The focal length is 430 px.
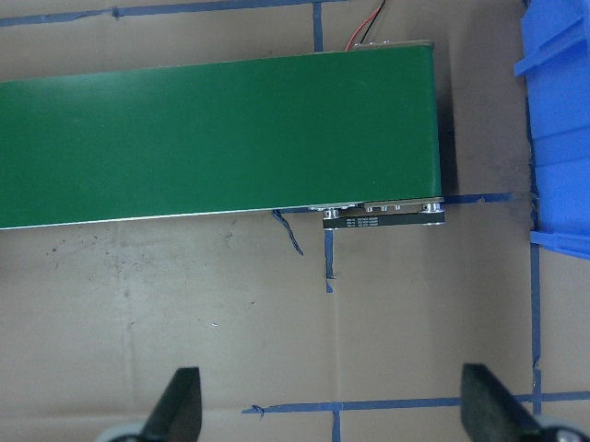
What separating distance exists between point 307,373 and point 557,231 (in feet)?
1.04

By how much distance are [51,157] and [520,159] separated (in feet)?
1.67

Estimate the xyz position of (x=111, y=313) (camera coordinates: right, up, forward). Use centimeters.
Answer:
(-22.3, -11.1, 51.5)

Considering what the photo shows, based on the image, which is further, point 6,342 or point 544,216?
point 6,342

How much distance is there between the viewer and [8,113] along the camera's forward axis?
43.7 cm

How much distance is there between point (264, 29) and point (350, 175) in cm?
20.8

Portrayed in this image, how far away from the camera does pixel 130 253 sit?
511mm

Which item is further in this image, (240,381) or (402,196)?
(240,381)

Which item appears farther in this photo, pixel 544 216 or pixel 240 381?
pixel 240 381

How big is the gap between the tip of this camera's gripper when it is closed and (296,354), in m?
0.36

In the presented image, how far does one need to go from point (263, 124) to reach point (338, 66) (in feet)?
0.31

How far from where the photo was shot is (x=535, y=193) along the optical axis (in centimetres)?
48.9

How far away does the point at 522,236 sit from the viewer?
1.621 ft

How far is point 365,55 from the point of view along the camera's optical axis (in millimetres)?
419

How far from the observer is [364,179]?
42.4 cm

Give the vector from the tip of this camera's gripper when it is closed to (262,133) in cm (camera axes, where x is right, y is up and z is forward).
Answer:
(-4.6, 14.5, 26.7)

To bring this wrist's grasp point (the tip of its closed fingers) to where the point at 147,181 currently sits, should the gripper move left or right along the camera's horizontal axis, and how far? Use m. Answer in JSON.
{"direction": "left", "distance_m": 0.162}

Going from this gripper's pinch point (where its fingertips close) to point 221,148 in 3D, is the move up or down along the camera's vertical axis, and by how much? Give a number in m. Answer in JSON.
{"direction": "up", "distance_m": 0.130}

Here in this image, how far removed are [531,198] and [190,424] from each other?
476 mm

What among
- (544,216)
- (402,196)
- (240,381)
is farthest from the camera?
(240,381)

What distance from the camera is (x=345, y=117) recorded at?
1.391ft

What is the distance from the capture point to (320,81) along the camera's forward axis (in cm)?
42.3

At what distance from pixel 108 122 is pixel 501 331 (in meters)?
0.49

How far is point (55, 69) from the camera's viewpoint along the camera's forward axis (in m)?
0.50

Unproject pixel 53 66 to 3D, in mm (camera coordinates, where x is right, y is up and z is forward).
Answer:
(-287, 182, 503)

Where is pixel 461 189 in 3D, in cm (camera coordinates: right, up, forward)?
(18.9, 3.7, 49.4)

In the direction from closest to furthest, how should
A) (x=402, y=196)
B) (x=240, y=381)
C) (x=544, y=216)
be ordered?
(x=402, y=196)
(x=544, y=216)
(x=240, y=381)
